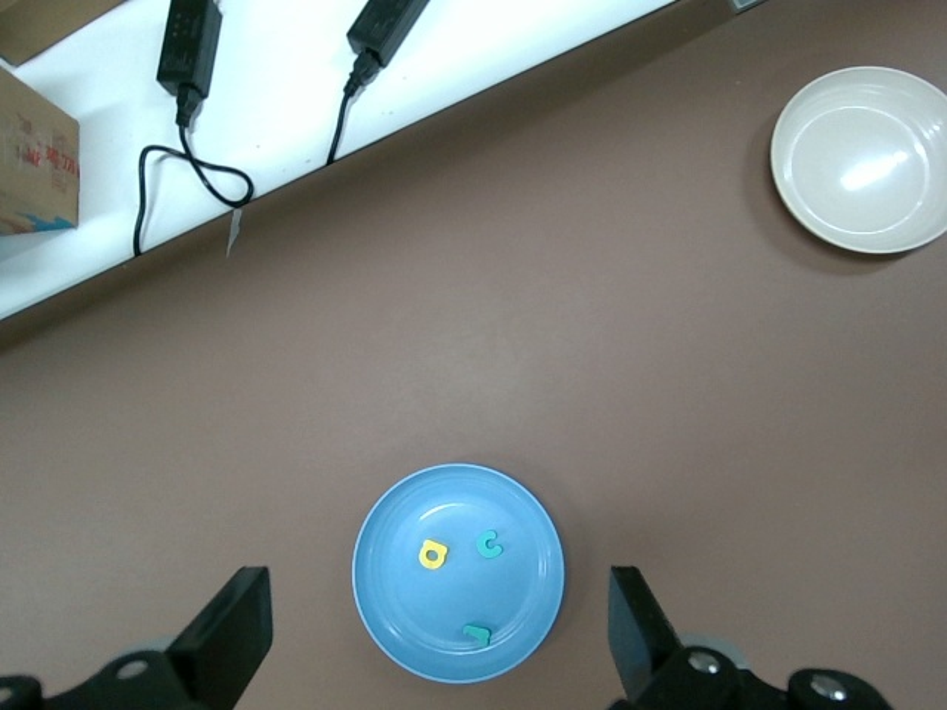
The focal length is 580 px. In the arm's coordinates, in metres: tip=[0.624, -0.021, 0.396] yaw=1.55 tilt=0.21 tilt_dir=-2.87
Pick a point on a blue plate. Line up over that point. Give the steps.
Blue plate: pixel (459, 614)
Spot straight below the gripper: (494, 472)
Offset right in the picture ≈ -0.036 m
Offset up in the picture ≈ -0.134 m
Picture right, in the arm's axes = (cos(yaw), sin(yaw)) = (cos(1.55), sin(1.55)) = (0.021, 1.000)
Picture up, in the arm's axes = (-sin(yaw), cos(yaw)) = (-1.000, 0.021)
Move = offset right × picture right + offset up × picture up = -0.036 × (0.021, 1.000) + (-0.134) × (-1.000, 0.021) = (0.133, -0.039) m
Target = tip + move = (0.624, -0.021) + (0.133, -0.039) = (0.757, -0.060) m
Length of the move = √(0.133² + (-0.039)²) = 0.139 m
Lined up to begin with (within 0.02 m)? 0.139 ≥ 0.02, so no
